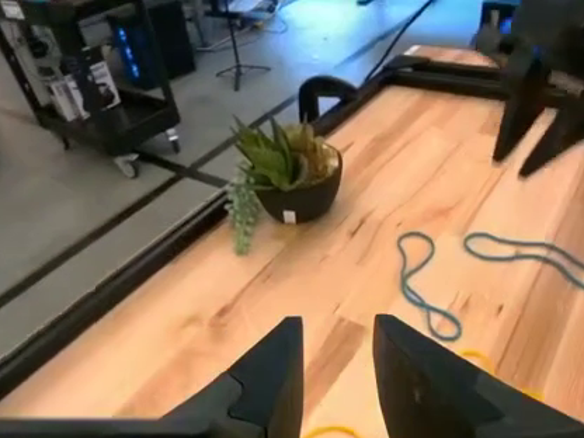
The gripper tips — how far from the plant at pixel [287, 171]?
The Euclidean distance from the gripper fingertips to the plant at pixel [287, 171] is 0.348 metres.
